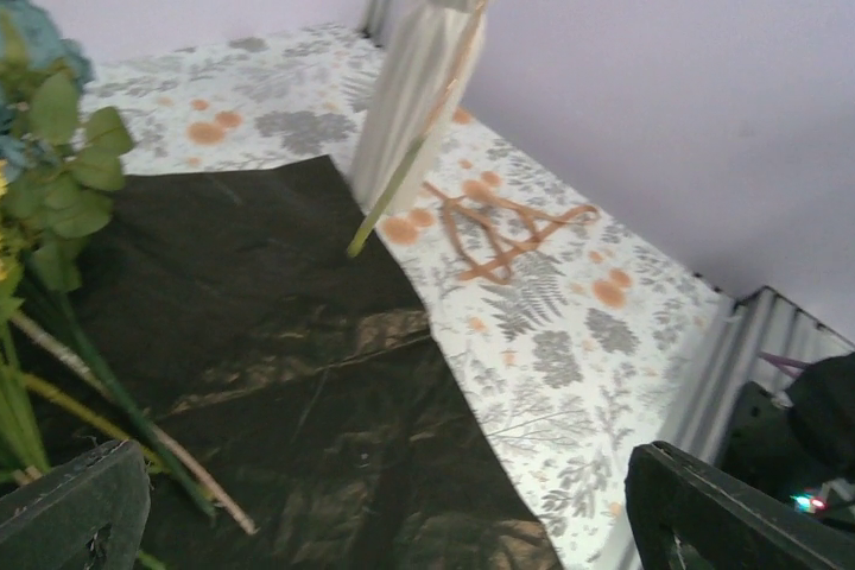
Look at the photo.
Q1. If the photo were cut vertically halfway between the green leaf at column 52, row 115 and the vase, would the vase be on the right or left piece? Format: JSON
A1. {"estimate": "right"}

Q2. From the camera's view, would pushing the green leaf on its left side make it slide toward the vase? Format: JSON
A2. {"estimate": "yes"}

